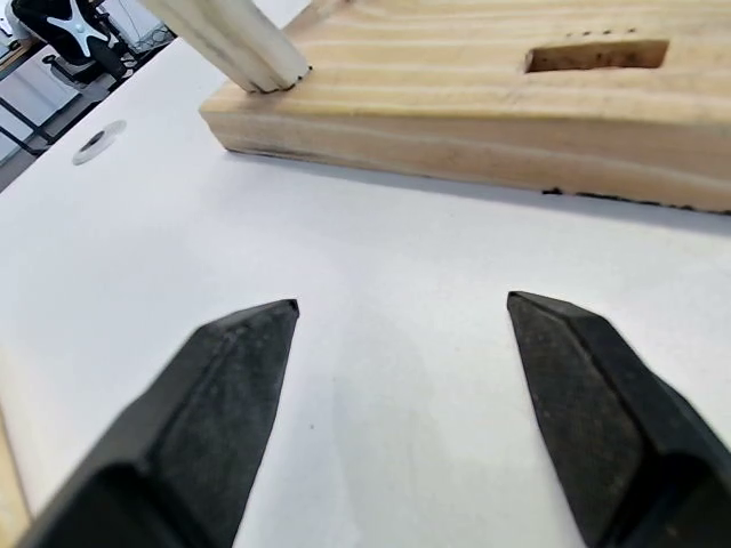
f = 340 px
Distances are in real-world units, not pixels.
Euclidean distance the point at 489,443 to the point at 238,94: 0.217 metres.
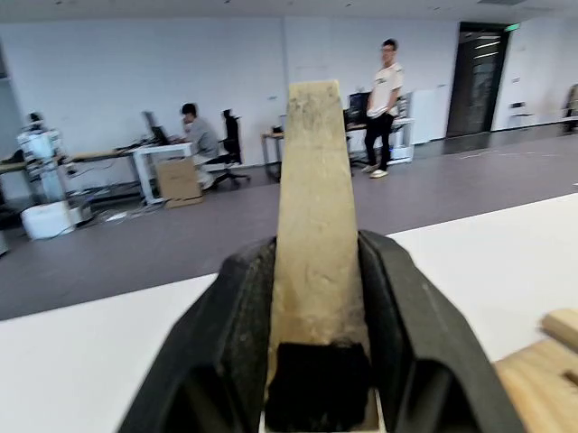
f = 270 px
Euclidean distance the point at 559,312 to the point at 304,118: 0.363 metres.
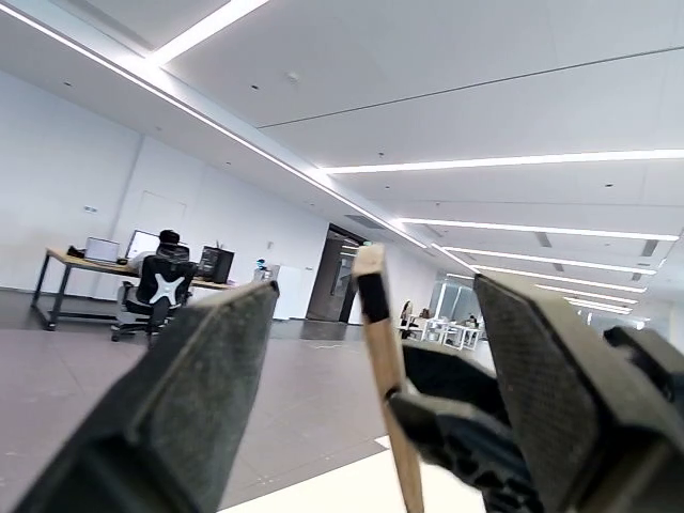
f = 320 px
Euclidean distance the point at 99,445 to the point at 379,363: 0.104 metres.
